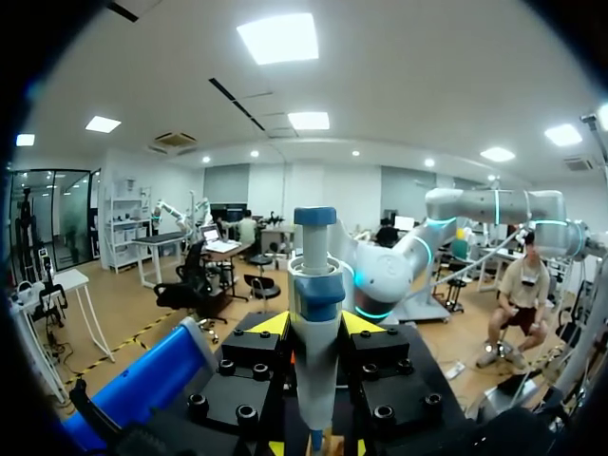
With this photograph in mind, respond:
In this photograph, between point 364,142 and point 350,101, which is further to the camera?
point 364,142

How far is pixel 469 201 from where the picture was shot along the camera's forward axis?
0.448m

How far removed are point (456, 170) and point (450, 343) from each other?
466.0 centimetres

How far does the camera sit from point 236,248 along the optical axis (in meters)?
2.132

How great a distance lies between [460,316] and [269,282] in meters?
2.396

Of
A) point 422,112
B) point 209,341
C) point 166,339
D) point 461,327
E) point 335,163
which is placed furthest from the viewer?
point 335,163

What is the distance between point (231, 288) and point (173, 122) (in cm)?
281.5

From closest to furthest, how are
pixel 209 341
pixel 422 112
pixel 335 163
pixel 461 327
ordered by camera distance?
pixel 209 341, pixel 461 327, pixel 422 112, pixel 335 163

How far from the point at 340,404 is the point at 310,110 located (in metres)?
3.080

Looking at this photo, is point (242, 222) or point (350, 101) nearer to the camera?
point (350, 101)

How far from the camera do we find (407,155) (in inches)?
152.63

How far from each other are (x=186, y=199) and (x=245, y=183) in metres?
1.877

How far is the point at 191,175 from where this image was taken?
5.125 metres

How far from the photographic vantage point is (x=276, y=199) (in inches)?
208.04

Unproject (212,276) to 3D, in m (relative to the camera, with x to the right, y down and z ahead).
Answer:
(-1.337, 0.518, 2.389)

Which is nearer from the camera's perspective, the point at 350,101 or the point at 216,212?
the point at 350,101

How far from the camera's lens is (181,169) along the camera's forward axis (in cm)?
463.7

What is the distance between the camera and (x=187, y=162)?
4.509 m

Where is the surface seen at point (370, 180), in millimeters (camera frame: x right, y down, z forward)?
(1489, -1504, 5067)

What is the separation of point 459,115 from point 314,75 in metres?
1.968

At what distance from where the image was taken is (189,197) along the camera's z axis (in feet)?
16.786

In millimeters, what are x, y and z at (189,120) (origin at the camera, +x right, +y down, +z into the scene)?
(-1948, -1844, 2318)

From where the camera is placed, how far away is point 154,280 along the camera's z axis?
2.556m
